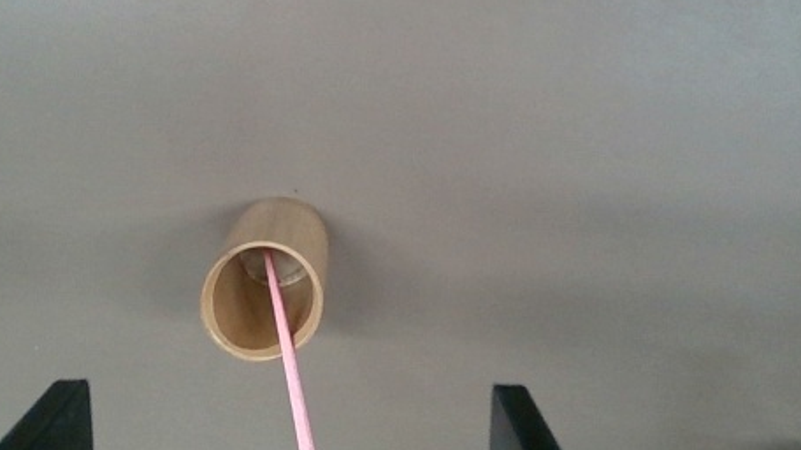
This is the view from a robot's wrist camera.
To drag a selection box from the center of the tan cup located at x=281, y=225 to the center of the pale-pink chopstick located at x=297, y=403 in top-origin pixel coordinates, would the y displacement be positive or negative?
positive
If y counts upward from the bottom of the image, does max(y of the pale-pink chopstick located at x=297, y=403, y of the tan cup located at x=281, y=225) equal the y of the pale-pink chopstick located at x=297, y=403?
no
